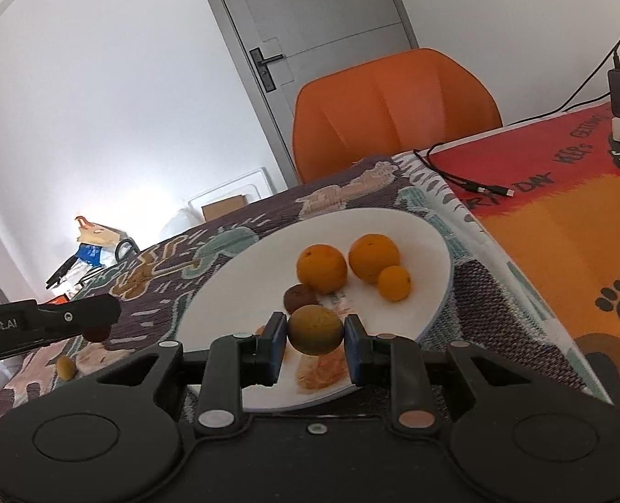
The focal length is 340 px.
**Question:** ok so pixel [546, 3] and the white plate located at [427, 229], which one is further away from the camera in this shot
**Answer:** pixel [546, 3]

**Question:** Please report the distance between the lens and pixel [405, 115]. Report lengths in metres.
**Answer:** 0.728

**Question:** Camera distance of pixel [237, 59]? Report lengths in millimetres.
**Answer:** 1456

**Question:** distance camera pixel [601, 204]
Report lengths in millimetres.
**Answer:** 232

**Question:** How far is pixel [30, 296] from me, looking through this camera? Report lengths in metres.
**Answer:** 2.063

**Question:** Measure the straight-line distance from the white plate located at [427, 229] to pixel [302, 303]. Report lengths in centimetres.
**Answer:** 10.6

